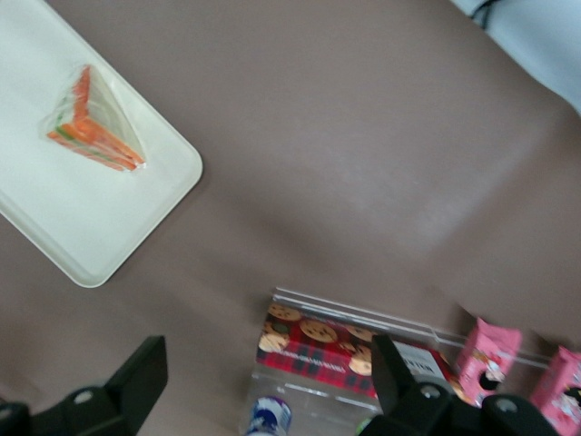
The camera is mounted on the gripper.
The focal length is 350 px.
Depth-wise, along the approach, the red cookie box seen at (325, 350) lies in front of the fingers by 22.3 cm.
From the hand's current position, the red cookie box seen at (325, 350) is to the right.
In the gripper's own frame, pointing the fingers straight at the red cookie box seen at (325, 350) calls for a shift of 4.3 cm to the right and 12.4 cm down.
